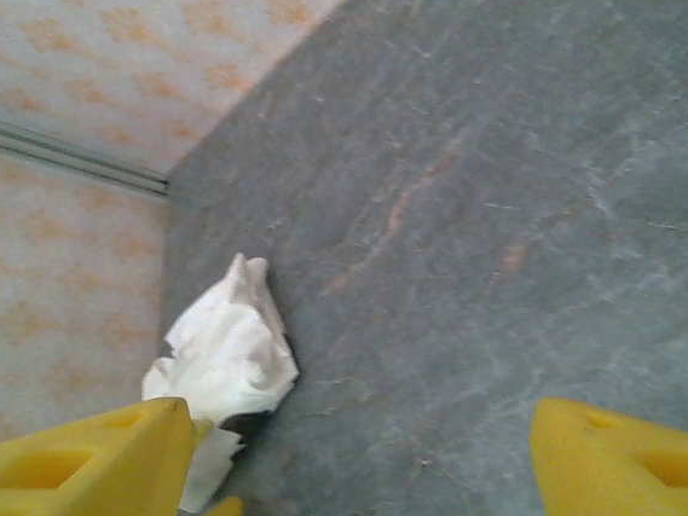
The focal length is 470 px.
- distance the spot at pixel (18, 242) and the shirt at pixel (227, 357)
Give it in inches.
- 17.3 inches
- quick q: the spot at pixel (561, 276) under 7 inches from the cam?
- nope
- how far is the spot at pixel (62, 394) from the spot at pixel (507, 207) in real life
Give it in inches.
- 25.1 inches
